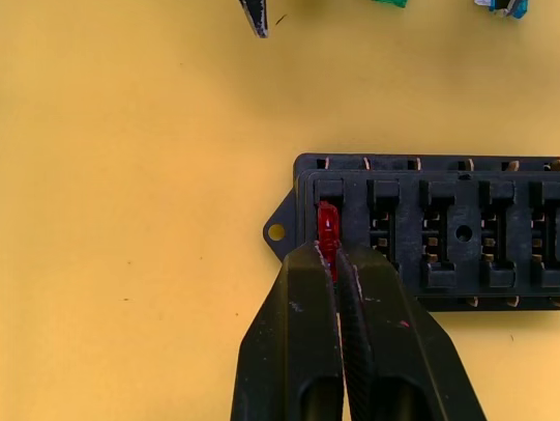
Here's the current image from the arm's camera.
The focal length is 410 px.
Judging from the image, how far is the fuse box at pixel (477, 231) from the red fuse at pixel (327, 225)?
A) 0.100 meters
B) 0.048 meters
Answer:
B)
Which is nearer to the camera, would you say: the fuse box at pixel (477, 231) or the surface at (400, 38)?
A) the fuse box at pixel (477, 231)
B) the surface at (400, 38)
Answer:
A)
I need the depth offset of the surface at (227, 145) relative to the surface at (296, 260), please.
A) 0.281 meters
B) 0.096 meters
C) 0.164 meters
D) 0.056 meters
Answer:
D)
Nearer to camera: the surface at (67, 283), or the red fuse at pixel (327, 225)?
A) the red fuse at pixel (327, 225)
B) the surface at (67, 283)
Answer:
A)
